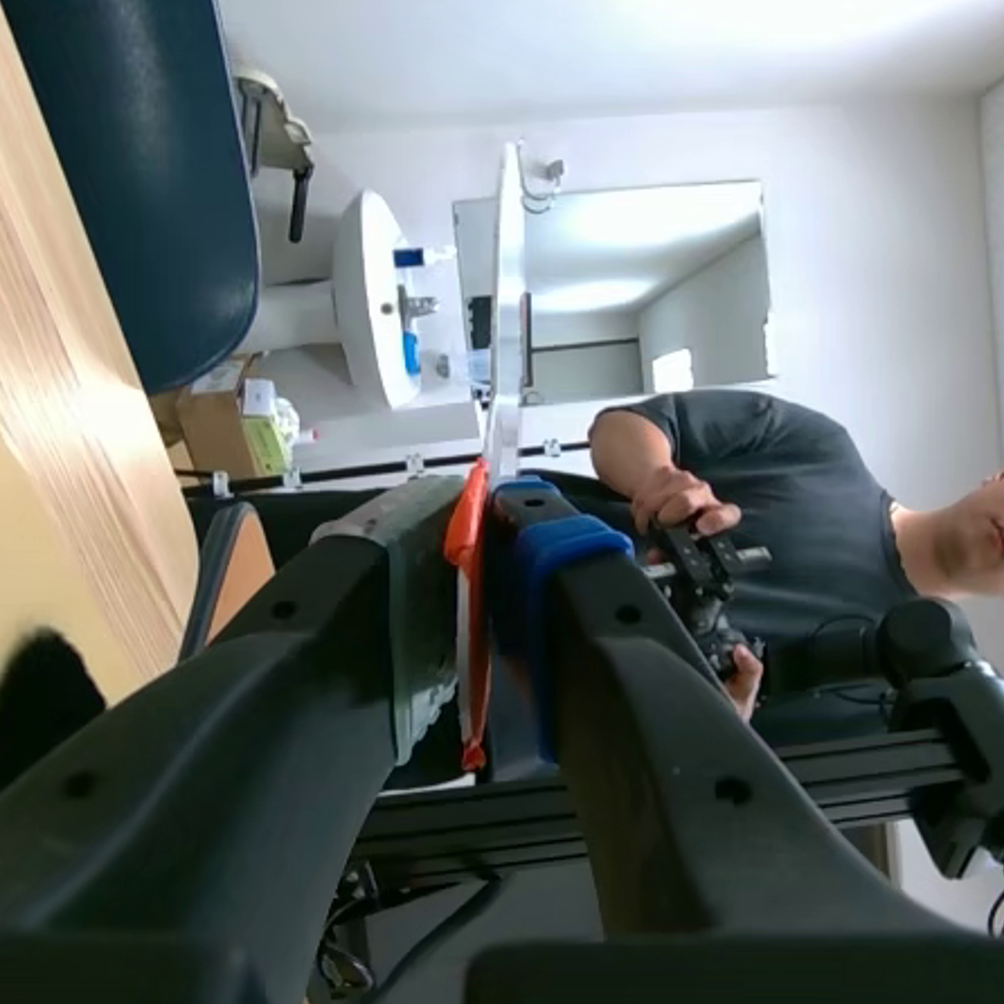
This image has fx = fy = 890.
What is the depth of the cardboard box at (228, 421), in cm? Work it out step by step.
Physical span ~ 20.1 cm
Opposite edges: (184, 431), (274, 412)
Span in pixels = sqrt((274 - 184)**2 + (431 - 412)**2) = 92 px
Depth = focal length * physical span / span in pixels = 890 * 20.1 / 92 = 194.4 cm
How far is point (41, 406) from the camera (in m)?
0.41
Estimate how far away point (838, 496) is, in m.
1.07
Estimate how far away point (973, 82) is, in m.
2.44
